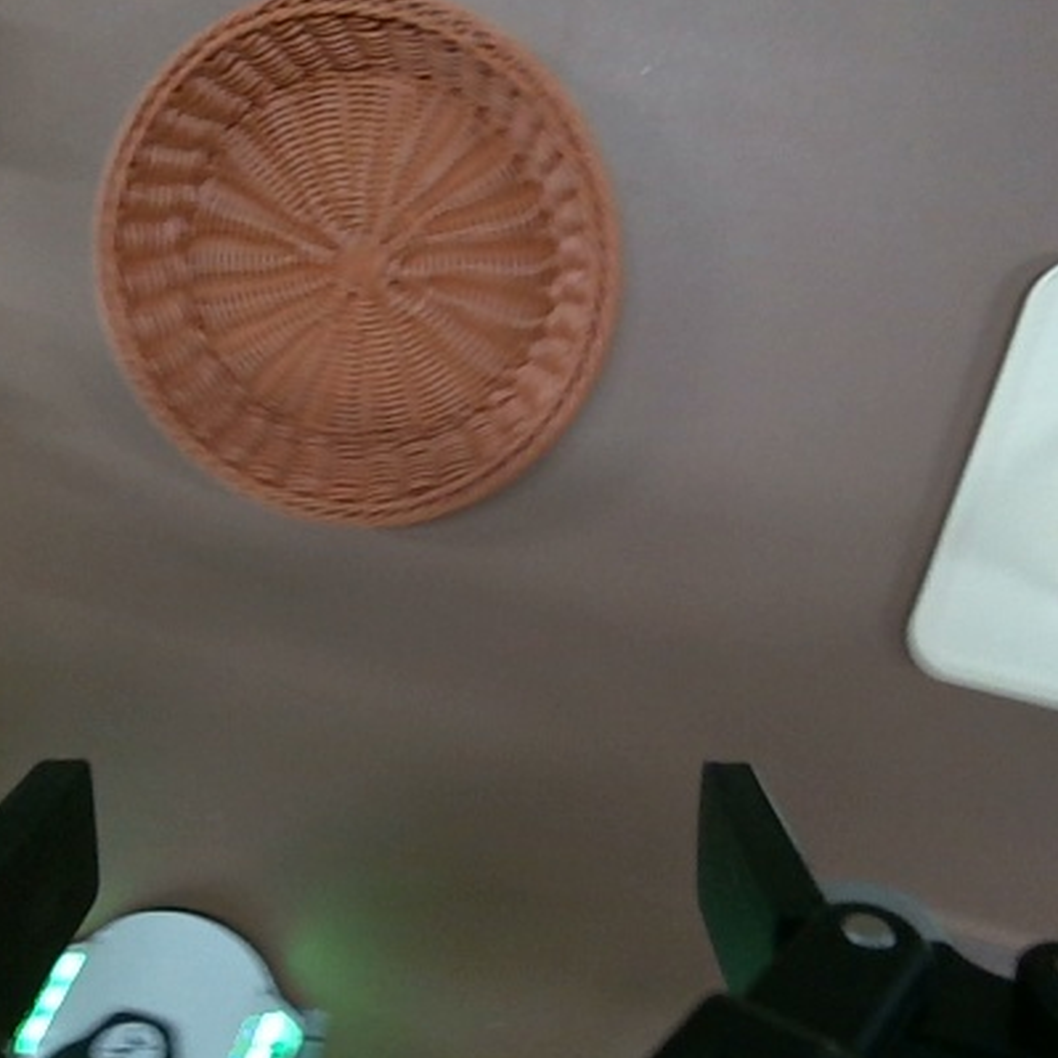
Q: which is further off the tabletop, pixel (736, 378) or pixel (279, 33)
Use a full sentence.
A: Of pixel (736, 378) and pixel (279, 33), pixel (279, 33) is higher.
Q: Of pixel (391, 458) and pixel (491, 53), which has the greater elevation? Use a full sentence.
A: Of pixel (391, 458) and pixel (491, 53), pixel (491, 53) is higher.
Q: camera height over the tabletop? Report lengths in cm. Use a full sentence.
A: The camera is 62.0 cm above the tabletop.
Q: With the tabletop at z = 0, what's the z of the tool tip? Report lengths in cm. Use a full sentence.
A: The tool tip's height over the tabletop is 47.4 cm.
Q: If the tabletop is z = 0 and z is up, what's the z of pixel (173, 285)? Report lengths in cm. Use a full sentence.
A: Pixel (173, 285) is 2.0 cm above the tabletop.
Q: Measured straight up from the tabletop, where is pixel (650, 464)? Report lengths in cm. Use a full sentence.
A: Pixel (650, 464) is 0.0 cm above the tabletop.
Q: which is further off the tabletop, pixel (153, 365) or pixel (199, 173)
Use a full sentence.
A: The one that's higher is pixel (153, 365).
